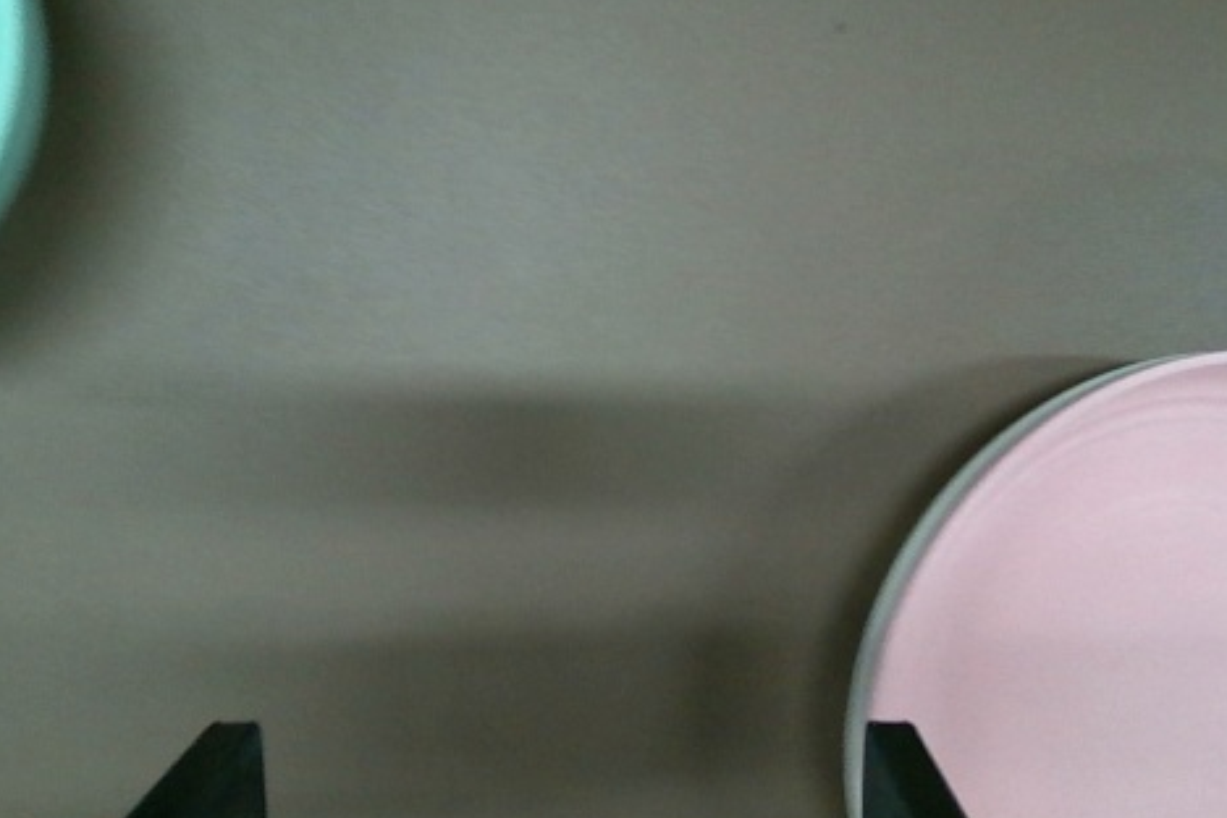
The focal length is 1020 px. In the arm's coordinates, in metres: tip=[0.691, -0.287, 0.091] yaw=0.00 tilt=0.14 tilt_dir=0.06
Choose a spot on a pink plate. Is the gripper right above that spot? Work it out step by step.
Pink plate: at (1165, 630)
Going straight down, the gripper lands at: (537, 573)
Error right in the image ~ 0.171 m
Error up in the image ~ -0.025 m
Image right, in the arm's axes = (cos(yaw), sin(yaw)) = (cos(0.00), sin(0.00)) = (1.000, 0.000)
Image up, in the arm's axes = (-sin(yaw), cos(yaw)) = (0.000, 1.000)
Move = error right * image right + error up * image up = 0.171 * (1.000, 0.000) + (-0.025) * (0.000, 1.000) = (0.171, -0.025) m
Goal = tip + move = (0.691, -0.287) + (0.171, -0.025) = (0.862, -0.312) m
Length of the move = sqrt(0.171**2 + (-0.025)**2) = 0.173 m
Lined up (within 0.02 m)? 0.173 >= 0.02, so no
